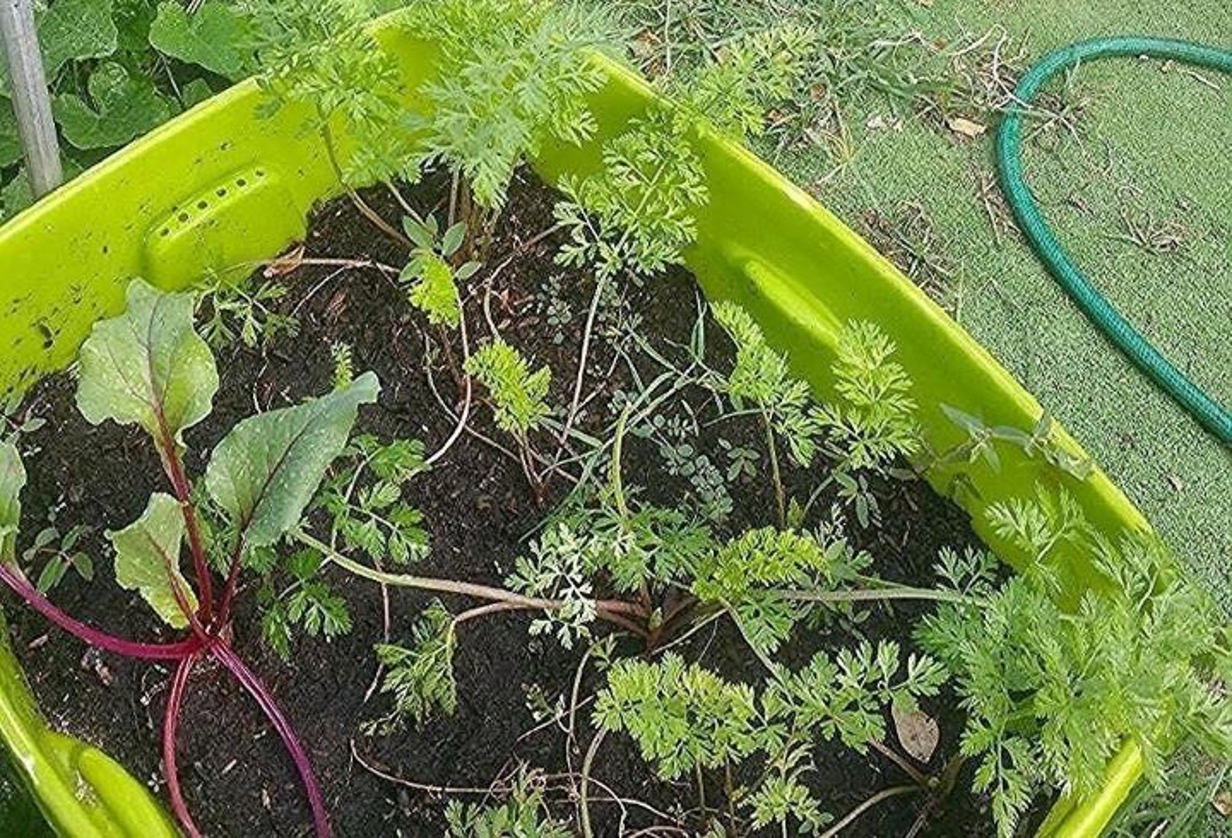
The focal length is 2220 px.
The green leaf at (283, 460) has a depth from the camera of 109.0 cm.
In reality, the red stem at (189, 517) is 0.5 cm wide.
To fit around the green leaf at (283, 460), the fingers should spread 5.0 cm.
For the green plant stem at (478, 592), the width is 0.6 cm.
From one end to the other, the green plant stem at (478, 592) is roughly 19.2 cm.
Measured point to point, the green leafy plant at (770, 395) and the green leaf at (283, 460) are 25.9 cm apart.
